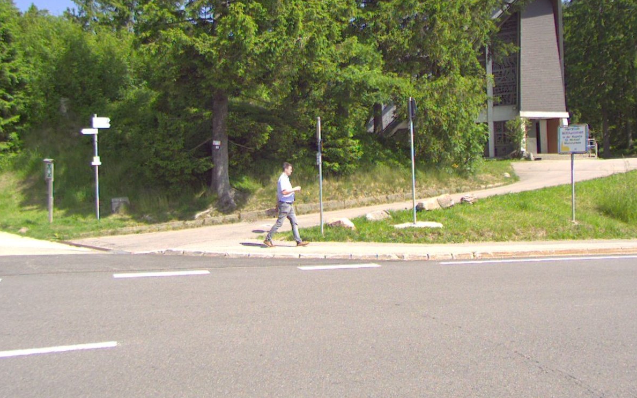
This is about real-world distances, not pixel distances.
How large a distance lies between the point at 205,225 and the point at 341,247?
6056mm

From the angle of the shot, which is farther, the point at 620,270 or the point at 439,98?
the point at 439,98

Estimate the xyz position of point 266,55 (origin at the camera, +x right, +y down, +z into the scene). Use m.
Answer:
(-1.41, -3.74, 14.07)

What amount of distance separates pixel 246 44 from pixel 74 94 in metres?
13.8

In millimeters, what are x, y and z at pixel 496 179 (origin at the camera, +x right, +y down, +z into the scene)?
(7871, -848, 23781)

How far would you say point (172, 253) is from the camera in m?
10.2

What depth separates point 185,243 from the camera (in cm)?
1164

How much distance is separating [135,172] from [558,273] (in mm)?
15458

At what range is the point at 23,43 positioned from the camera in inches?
948

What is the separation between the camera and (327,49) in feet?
56.6

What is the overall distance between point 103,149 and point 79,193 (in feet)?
10.0

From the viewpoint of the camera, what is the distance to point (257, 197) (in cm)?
1763

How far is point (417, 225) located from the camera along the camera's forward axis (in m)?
13.5

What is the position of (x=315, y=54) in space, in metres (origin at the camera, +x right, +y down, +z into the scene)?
(-0.11, -3.96, 14.87)

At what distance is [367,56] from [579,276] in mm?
11969

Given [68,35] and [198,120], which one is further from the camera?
[68,35]

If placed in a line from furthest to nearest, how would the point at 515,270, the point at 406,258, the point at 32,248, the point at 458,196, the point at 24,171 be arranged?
the point at 24,171 → the point at 458,196 → the point at 32,248 → the point at 406,258 → the point at 515,270

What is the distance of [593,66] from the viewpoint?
50358 millimetres

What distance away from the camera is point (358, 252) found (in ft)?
33.7

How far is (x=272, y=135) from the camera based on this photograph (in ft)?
60.0

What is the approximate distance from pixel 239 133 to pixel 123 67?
8890 millimetres

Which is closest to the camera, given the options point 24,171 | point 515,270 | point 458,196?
point 515,270
